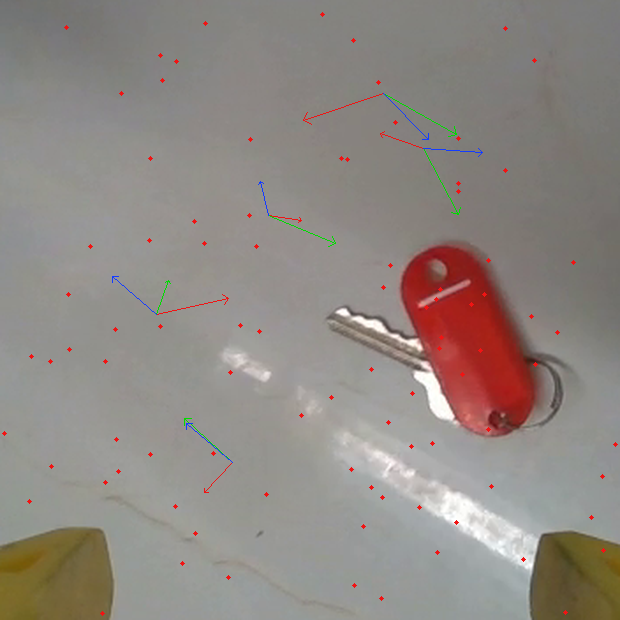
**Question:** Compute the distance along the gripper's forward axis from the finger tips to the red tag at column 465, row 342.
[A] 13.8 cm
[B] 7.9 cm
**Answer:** [B]

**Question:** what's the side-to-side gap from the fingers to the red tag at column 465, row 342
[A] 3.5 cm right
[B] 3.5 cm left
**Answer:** [A]

